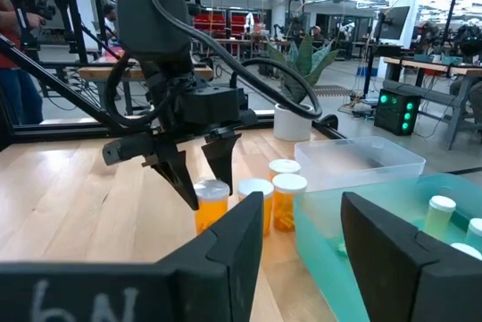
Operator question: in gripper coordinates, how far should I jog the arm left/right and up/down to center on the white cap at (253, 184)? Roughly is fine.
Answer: 4 centimeters left and 10 centimeters down
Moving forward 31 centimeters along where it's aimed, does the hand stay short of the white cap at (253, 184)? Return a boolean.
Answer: False
